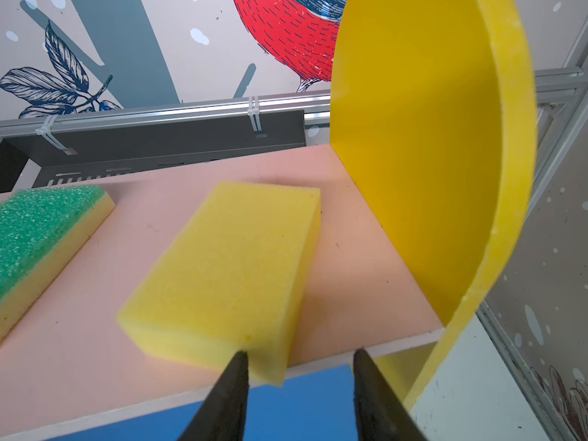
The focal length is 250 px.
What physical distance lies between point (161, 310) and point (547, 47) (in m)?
0.531

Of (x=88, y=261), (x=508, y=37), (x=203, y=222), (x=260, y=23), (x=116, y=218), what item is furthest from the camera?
(x=260, y=23)

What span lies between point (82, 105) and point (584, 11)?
0.701 m

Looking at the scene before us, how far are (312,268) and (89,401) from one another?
11.6cm

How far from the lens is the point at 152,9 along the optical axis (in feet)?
1.050

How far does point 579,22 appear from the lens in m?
0.319

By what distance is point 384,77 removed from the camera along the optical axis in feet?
0.458

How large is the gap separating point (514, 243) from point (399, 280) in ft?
0.202

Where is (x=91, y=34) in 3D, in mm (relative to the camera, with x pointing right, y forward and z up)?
(-263, 335, 228)

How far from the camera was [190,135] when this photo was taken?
0.355m

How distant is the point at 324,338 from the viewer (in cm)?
12.2

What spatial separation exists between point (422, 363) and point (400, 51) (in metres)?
0.158

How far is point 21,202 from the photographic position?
0.632ft

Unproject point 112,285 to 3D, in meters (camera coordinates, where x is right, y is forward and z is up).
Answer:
(-0.109, 0.157, -0.036)

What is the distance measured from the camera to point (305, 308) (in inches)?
5.32

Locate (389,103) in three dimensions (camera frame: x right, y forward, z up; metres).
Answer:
(0.054, 0.140, 0.061)

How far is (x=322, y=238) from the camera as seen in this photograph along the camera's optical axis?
0.171m

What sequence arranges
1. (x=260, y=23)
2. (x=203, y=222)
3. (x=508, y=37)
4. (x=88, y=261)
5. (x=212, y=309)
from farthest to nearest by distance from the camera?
1. (x=260, y=23)
2. (x=88, y=261)
3. (x=203, y=222)
4. (x=212, y=309)
5. (x=508, y=37)

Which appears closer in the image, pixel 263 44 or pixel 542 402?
pixel 263 44

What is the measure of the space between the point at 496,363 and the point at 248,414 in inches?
18.02

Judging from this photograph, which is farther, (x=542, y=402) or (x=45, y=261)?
(x=542, y=402)

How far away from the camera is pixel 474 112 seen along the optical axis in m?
0.085

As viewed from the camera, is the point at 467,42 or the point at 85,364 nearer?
the point at 467,42
